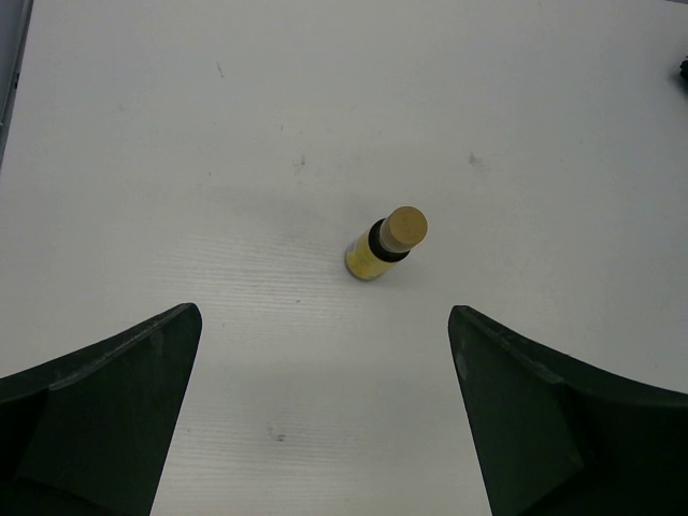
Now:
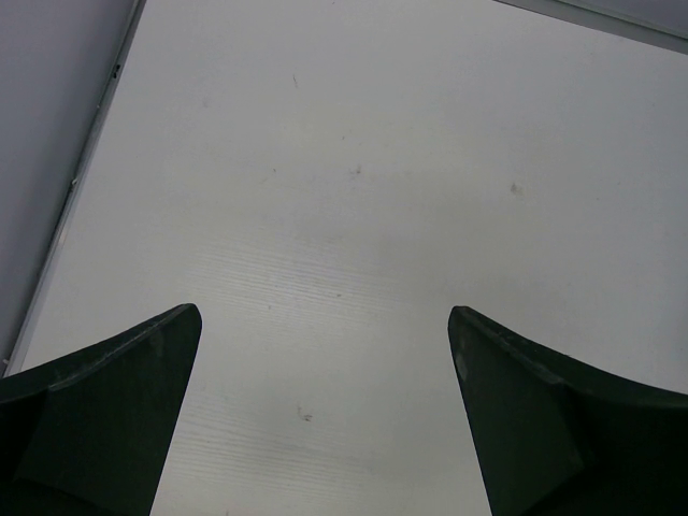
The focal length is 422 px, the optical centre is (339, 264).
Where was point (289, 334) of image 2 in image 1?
[249, 351]
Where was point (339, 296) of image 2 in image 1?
[298, 301]
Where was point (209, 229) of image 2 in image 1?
[145, 248]
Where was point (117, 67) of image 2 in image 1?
[17, 75]
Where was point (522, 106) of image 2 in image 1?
[472, 70]
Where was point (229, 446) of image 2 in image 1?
[198, 482]
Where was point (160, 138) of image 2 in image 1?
[76, 153]
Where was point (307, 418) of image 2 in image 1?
[280, 438]
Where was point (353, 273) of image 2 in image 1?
[310, 275]
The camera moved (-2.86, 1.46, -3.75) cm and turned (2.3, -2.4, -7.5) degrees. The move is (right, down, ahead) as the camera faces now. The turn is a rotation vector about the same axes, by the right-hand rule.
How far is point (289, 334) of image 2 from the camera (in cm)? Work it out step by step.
Match in image 1: (249, 351)
Lens distortion: small
Corrected for the turn = (249, 351) rotated by (-2.3, 2.4, 7.5) degrees = (255, 357)
Parallax in x = 255 - 289 = -34 px
Pixels from centre = 255 - 339 = -84 px
Depth = (focal length × move right - pixels from centre × move ahead) / parallax = (422 × (-2.86) - (-84) × (-3.75)) / (-34) = (-1206.92 - 315) / (-34) = -1521.92 / (-34) = 44.8 cm
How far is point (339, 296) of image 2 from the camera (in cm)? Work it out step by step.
Match in image 1: (298, 301)
Lens distortion: small
Corrected for the turn = (298, 301) rotated by (-2.3, 2.4, 7.5) degrees = (310, 313)
Parallax in x = 310 - 339 = -29 px
Pixels from centre = 310 - 339 = -29 px
Depth = (focal length × move right - pixels from centre × move ahead) / parallax = (422 × (-2.86) - (-29) × (-3.75)) / (-29) = (-1206.92 - 108.75) / (-29) = -1315.67 / (-29) = 45.4 cm
